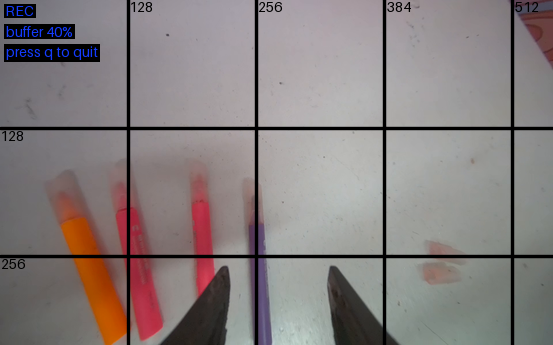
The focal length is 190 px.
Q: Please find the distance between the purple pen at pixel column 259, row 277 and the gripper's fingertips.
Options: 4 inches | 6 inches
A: 4 inches
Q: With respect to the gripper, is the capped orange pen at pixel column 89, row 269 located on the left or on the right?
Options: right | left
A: left
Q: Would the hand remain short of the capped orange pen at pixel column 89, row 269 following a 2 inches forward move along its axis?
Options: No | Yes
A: No
